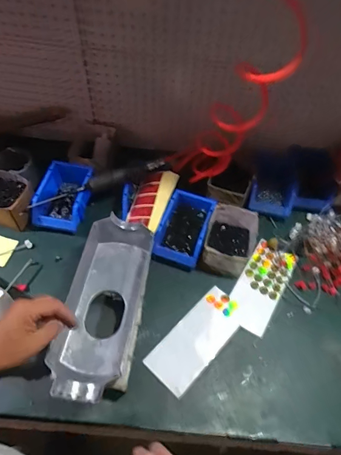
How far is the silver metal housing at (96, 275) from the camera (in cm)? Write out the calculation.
Endpoints: (113, 213), (75, 401)
Physical span ≈ 39.5 cm
Span in the image = √((113 − 75)² + (401 − 213)²) = 192 px
Focal length ≈ 340 px
Depth = focal length × physical span / span in the image = 340 × 39.5 / 192 = 69.9 cm
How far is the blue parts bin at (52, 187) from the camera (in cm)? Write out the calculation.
Endpoints: (68, 162), (54, 230)
Physical span ≈ 18.0 cm
Span in the image = √((68 − 54)² + (230 − 162)²) = 69 px
Depth = focal length × physical span / span in the image = 340 × 18.0 / 69 = 88.7 cm
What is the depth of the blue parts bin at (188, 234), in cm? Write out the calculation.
Endpoints: (195, 194), (172, 263)
Physical span ≈ 18.3 cm
Span in the image = √((195 − 172)² + (263 − 194)²) = 73 px
Depth = focal length × physical span / span in the image = 340 × 18.3 / 73 = 85.2 cm
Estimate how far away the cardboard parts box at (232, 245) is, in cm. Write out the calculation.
Endpoints: (239, 207), (221, 275)
Physical span ≈ 17.4 cm
Span in the image = √((239 − 221)² + (275 − 207)²) = 70 px
Depth = focal length × physical span / span in the image = 340 × 17.4 / 70 = 84.5 cm
